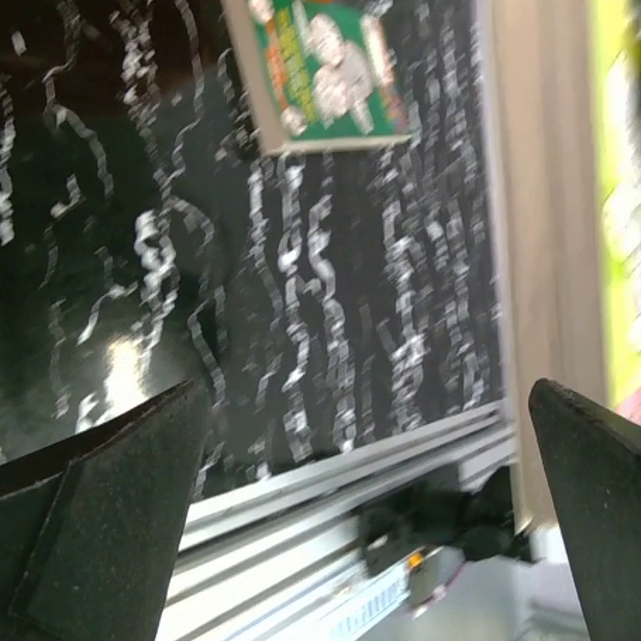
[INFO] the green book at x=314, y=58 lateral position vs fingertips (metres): 0.060 to the left
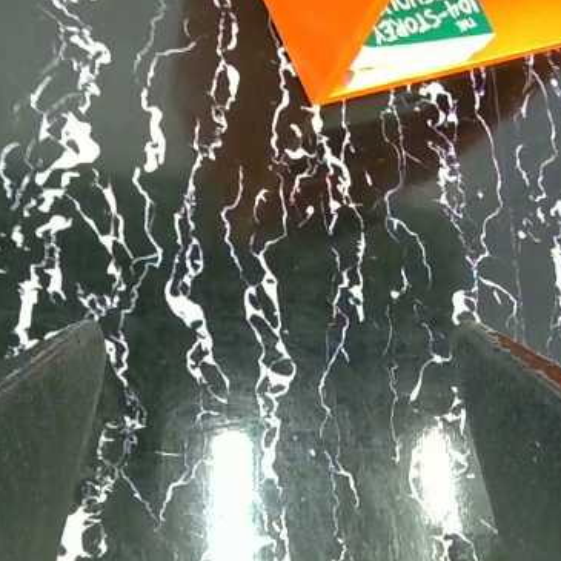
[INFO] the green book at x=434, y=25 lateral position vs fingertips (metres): 0.112 to the right
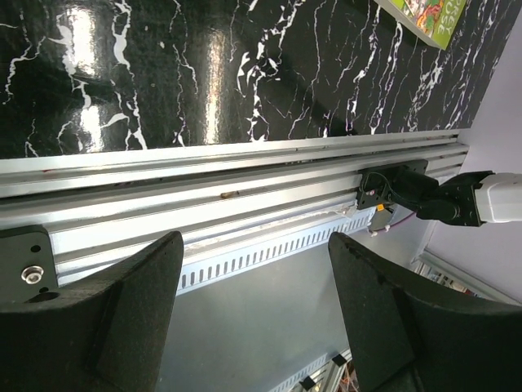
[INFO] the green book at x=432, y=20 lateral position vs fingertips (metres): 0.212 to the right
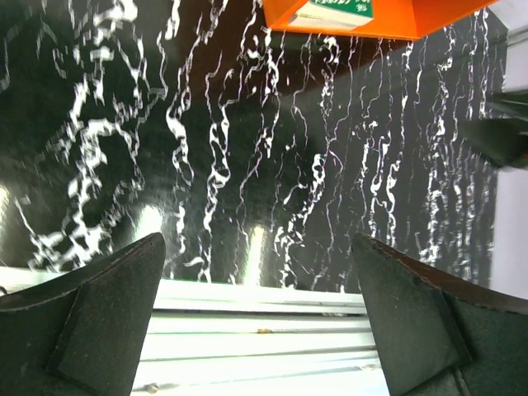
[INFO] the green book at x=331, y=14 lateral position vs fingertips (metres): 0.089 to the right
